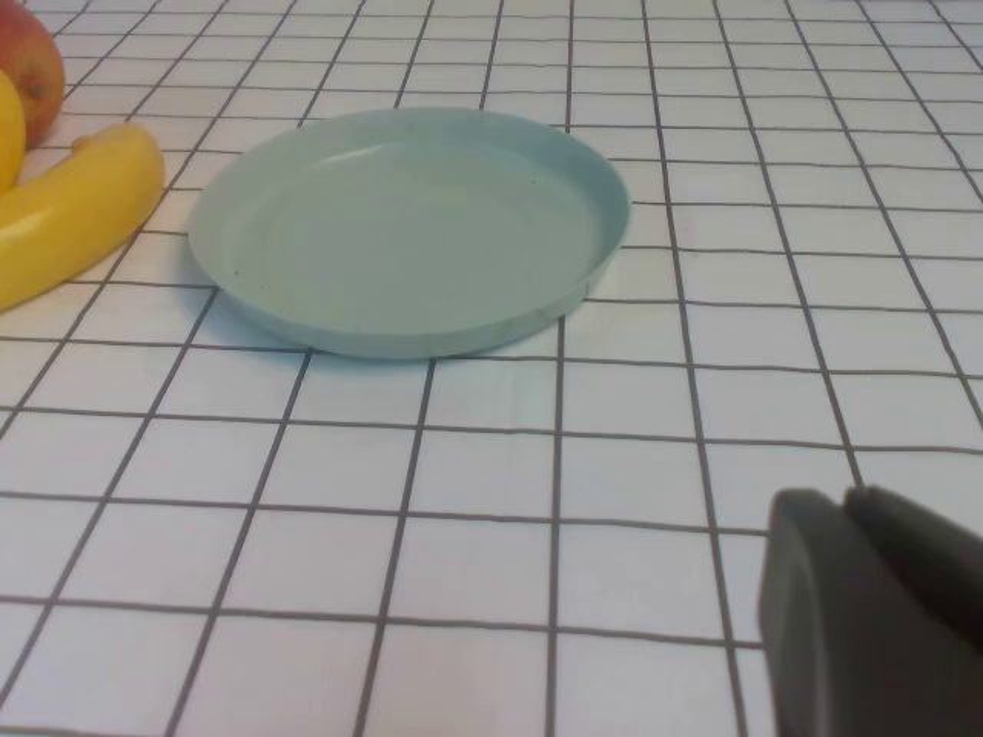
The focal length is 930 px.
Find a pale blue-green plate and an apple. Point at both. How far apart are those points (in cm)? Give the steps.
Pale blue-green plate: pixel (387, 234), depth ≈ 42.4 cm
Apple: pixel (33, 65), depth ≈ 46.4 cm
Gap across the image ≈ 20.0 cm
Depth gap = 46.4 - 42.4 = 4.0 cm
Total distance = √(gap across the image² + depth gap²) = √(20.0² + 4.0²) = 20.4 cm
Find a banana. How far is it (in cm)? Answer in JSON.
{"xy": [63, 221], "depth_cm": 38.2}
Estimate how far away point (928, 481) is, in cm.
31.3
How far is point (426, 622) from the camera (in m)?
0.27
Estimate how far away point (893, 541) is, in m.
0.10
